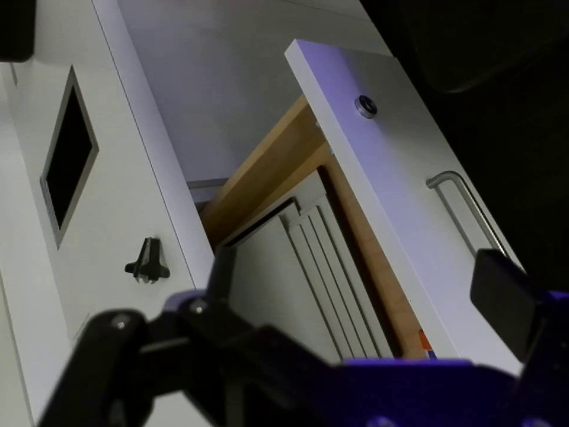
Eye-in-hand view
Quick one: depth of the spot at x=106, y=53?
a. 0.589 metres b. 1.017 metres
a.
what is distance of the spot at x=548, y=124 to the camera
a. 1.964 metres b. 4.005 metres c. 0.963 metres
c.
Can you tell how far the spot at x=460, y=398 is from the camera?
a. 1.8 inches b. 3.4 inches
b.
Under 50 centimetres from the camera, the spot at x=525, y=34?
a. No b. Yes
b.
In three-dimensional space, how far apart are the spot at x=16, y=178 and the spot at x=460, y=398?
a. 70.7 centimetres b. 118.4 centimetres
b.
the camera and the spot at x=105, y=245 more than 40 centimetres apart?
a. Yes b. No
a.
